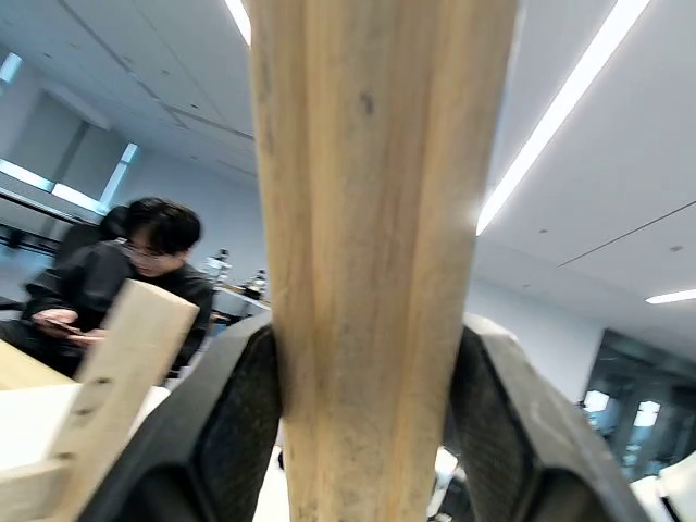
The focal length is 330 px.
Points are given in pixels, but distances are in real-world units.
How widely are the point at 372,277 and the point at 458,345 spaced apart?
2.6cm

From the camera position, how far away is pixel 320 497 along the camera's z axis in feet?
0.30

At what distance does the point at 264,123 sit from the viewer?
0.209 ft

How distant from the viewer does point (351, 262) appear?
0.07 meters

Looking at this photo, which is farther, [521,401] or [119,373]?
[119,373]

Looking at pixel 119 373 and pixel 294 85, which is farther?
pixel 119 373

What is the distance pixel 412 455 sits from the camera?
84 mm

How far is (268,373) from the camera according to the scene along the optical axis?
0.08 metres

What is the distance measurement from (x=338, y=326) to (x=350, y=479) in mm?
46

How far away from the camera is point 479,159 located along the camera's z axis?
0.199 ft

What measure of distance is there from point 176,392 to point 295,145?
51 mm

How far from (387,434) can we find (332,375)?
22 mm

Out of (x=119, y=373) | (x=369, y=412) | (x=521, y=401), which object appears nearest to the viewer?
(x=521, y=401)

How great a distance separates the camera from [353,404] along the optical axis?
0.256ft

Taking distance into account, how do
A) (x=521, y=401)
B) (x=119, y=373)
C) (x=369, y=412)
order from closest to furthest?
(x=521, y=401) → (x=369, y=412) → (x=119, y=373)

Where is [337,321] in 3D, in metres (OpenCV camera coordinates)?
(-0.004, 0.008, 0.070)

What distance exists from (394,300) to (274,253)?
0.03m

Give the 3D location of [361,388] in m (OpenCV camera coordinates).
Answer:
(0.001, 0.024, 0.076)

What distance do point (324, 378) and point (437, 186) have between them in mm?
49

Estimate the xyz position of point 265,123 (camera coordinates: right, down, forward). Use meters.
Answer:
(-0.018, -0.031, 0.063)

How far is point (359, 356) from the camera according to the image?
0.239 ft

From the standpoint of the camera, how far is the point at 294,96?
0.06 meters
